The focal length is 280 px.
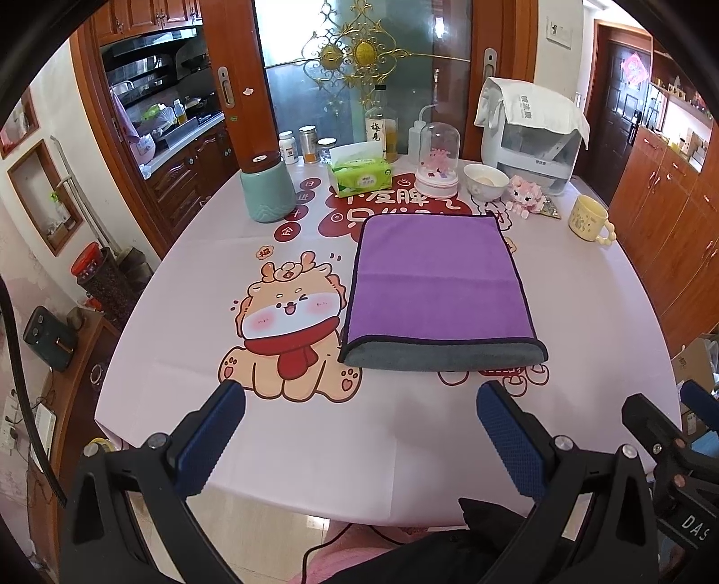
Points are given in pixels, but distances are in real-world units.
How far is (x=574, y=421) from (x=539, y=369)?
0.101 m

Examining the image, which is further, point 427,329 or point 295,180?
point 295,180

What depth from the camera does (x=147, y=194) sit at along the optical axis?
3.265 feet

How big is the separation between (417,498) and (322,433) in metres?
0.139

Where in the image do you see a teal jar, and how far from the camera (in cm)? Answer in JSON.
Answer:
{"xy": [268, 189], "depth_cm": 49.8}

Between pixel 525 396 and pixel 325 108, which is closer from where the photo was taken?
pixel 525 396

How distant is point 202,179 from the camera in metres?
1.471

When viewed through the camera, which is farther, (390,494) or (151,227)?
(151,227)

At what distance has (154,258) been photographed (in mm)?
1231

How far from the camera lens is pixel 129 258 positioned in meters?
1.159

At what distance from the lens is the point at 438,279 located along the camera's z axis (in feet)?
1.416

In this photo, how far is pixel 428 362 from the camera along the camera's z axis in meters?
0.340

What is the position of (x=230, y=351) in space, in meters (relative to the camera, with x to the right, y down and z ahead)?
(-0.191, 0.071, 0.379)

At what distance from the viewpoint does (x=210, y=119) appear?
4.749ft

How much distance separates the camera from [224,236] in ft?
1.817

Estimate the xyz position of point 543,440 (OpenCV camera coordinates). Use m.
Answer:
(0.059, 0.043, 0.065)

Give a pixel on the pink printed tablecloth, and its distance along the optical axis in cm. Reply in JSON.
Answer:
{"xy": [315, 427], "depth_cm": 31.1}

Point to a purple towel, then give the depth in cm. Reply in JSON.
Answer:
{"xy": [438, 283], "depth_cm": 42.7}

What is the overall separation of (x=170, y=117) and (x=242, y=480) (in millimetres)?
1909

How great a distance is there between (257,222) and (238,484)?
515 mm
